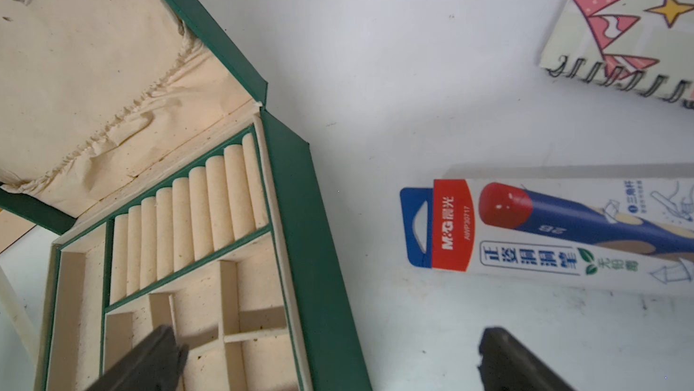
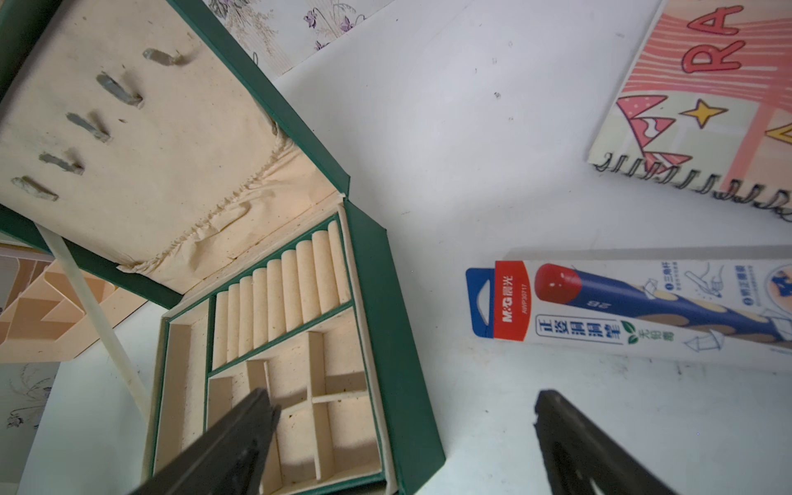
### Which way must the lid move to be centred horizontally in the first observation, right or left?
right

